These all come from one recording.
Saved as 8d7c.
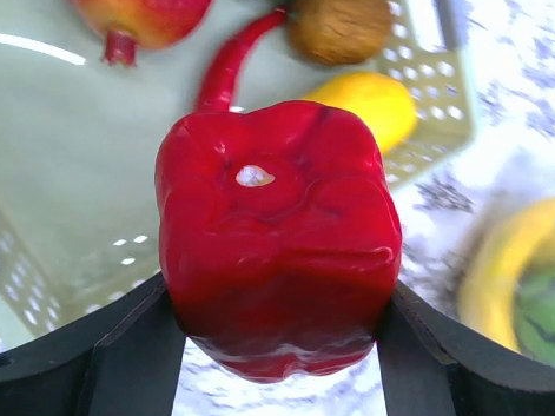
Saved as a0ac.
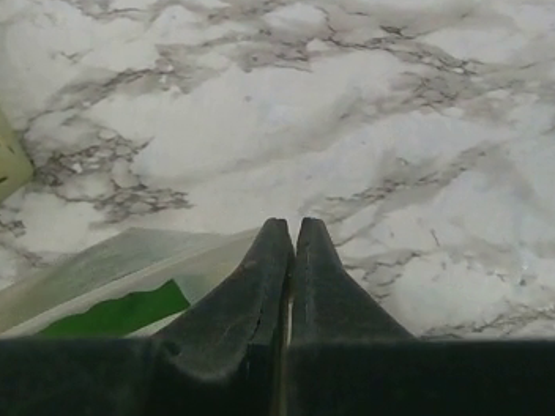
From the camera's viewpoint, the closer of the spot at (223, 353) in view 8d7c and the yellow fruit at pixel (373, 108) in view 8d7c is the spot at (223, 353) in view 8d7c.
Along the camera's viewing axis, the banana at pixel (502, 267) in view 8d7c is 0.371 m out.
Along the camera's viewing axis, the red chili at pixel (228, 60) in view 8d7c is 0.284 m out.
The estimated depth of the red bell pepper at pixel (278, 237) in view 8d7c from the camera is 0.109 m.
